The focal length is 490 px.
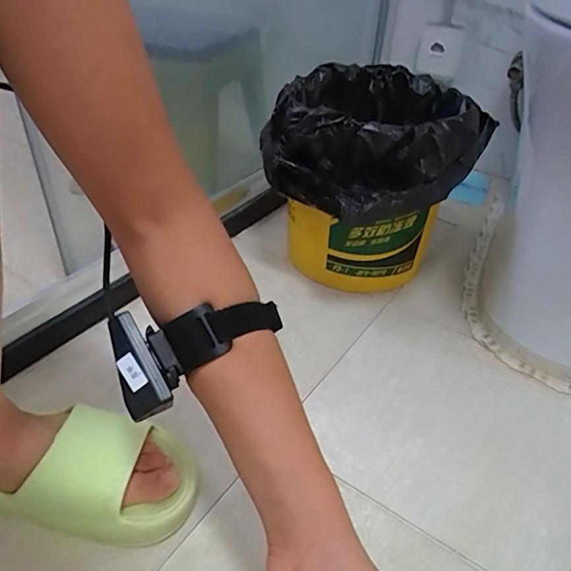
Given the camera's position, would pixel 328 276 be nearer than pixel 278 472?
No

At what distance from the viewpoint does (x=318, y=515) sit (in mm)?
291

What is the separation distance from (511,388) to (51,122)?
1.915 feet

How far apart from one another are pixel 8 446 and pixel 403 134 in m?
0.510

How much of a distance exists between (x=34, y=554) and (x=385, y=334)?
458 millimetres

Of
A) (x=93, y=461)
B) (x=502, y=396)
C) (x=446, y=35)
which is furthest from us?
(x=446, y=35)

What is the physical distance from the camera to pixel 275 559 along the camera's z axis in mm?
295

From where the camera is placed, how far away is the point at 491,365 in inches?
25.32

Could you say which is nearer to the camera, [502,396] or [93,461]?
[93,461]

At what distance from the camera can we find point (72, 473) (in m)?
0.432

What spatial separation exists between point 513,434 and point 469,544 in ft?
0.488

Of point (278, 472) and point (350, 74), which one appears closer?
point (278, 472)

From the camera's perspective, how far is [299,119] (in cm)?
61.2

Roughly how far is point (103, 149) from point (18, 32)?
68 millimetres

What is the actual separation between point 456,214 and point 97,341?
0.685 metres

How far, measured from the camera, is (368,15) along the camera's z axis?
1022 millimetres

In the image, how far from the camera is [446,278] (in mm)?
793

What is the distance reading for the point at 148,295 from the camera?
0.340 metres

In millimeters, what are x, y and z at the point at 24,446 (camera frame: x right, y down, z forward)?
(-229, 141, 431)

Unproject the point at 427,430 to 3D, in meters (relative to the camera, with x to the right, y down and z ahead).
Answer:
(0.161, 0.165, 0.559)

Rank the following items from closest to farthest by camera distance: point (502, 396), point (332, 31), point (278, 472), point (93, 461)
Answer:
point (278, 472) → point (93, 461) → point (502, 396) → point (332, 31)

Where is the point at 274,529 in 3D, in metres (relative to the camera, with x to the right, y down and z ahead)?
(-0.007, 0.150, 0.303)

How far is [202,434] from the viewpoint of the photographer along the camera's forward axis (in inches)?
21.44
